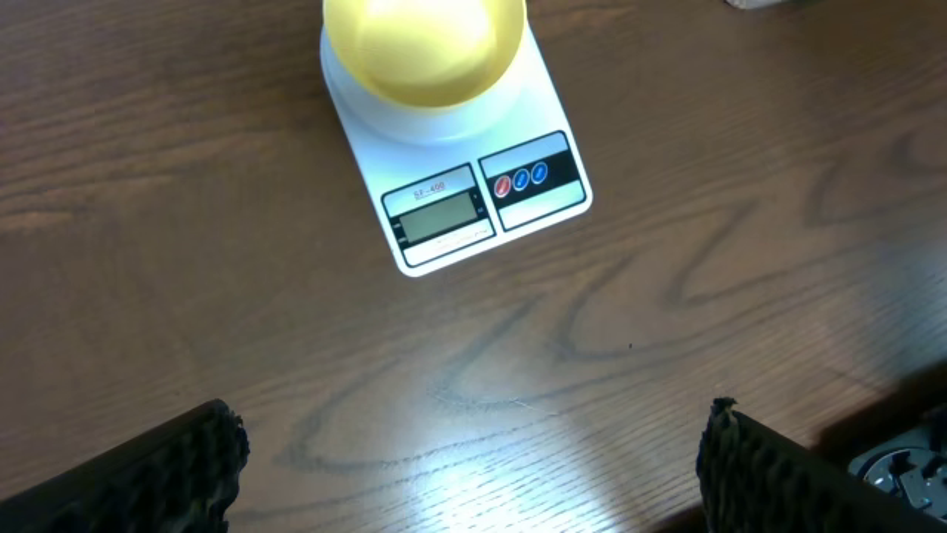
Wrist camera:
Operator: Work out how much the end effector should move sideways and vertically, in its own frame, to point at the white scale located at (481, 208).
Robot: The alignment correction needed for the white scale located at (481, 208) in the gripper's own frame is 3 mm to the right and 41 mm down.
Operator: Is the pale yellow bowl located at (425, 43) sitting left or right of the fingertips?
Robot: It's left for the pale yellow bowl located at (425, 43).
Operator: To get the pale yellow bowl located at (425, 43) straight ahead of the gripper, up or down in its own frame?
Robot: For pointing at the pale yellow bowl located at (425, 43), the required vertical shift in the gripper's frame is up.
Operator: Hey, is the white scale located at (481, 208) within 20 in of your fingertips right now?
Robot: Yep
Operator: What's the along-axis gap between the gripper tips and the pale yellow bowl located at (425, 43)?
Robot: About 284 mm.
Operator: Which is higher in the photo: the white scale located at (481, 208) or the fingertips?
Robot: The white scale located at (481, 208) is higher in the photo.
